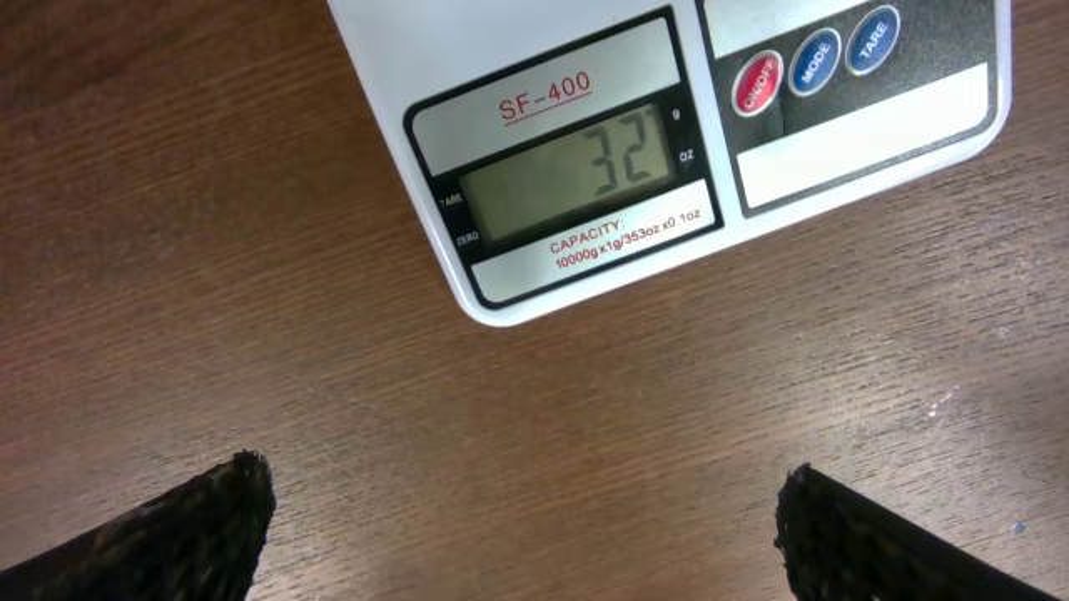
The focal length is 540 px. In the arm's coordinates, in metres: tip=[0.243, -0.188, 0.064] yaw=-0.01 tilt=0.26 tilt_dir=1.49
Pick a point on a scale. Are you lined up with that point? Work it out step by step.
Scale: pixel (622, 132)
Where the gripper would land: (528, 362)
Offset right in the image ≈ 0.023 m
Offset up in the image ≈ 0.066 m
Image right, in the arm's axes = (cos(yaw), sin(yaw)) = (cos(-0.01), sin(-0.01)) = (1.000, -0.010)
Image up, in the arm's axes = (-sin(yaw), cos(yaw)) = (0.010, 1.000)
Move = offset right × image right + offset up × image up = 0.023 × (1.000, -0.010) + 0.066 × (0.010, 1.000) = (0.024, 0.066) m
Goal = tip + move = (0.243, -0.188) + (0.024, 0.066) = (0.267, -0.122) m
Distance to move = √(0.024² + 0.066²) = 0.070 m
Lined up (within 0.02 m)? 0.070 ≥ 0.02, so no
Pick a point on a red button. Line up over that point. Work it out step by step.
Red button: pixel (759, 80)
Where the gripper would land: (528, 362)
Offset right in the image ≈ 0.057 m
Offset up in the image ≈ 0.080 m
Image right, in the arm's axes = (cos(yaw), sin(yaw)) = (cos(-0.01), sin(-0.01)) = (1.000, -0.010)
Image up, in the arm's axes = (-sin(yaw), cos(yaw)) = (0.010, 1.000)
Move = offset right × image right + offset up × image up = 0.057 × (1.000, -0.010) + 0.080 × (0.010, 1.000) = (0.058, 0.079) m
Goal = tip + move = (0.243, -0.188) + (0.058, 0.079) = (0.301, -0.109) m
Distance to move = √(0.058² + 0.079²) = 0.098 m
Lined up before moving (within 0.02 m)? 0.098 ≥ 0.02, so no
